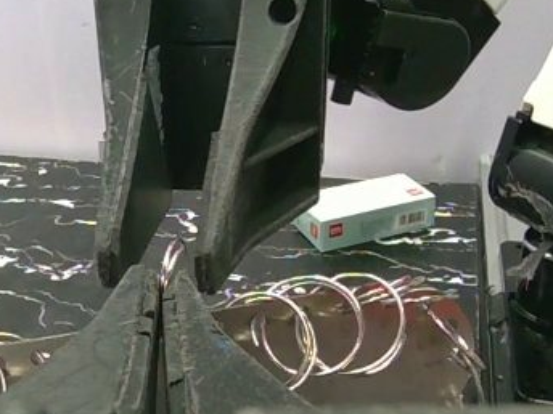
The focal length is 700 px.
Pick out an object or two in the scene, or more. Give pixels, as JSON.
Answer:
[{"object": "thin silvery wire keyring", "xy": [169, 263]}]

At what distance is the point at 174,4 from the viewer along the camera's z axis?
21.3 cm

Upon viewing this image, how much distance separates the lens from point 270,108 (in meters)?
0.200

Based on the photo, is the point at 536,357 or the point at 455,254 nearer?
the point at 536,357

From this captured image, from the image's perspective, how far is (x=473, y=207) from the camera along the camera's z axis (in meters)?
0.696

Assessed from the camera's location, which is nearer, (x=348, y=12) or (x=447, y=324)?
(x=348, y=12)

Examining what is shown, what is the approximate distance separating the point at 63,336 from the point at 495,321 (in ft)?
1.034

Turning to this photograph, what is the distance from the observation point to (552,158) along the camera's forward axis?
0.448 meters

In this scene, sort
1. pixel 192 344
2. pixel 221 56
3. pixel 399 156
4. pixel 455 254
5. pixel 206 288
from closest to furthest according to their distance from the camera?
pixel 192 344 → pixel 206 288 → pixel 221 56 → pixel 455 254 → pixel 399 156

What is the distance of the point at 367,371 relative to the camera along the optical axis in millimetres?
474

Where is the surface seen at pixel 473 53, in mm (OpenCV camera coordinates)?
(91, -73, 344)

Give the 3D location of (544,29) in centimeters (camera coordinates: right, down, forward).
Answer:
(25.5, -17.2, 71.5)

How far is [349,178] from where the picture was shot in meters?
0.784

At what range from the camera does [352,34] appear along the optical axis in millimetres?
305

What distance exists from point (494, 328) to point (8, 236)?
1.429 ft

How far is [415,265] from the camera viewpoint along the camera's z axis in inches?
23.67

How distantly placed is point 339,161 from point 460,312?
1.032 feet

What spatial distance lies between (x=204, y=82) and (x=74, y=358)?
14.3 centimetres
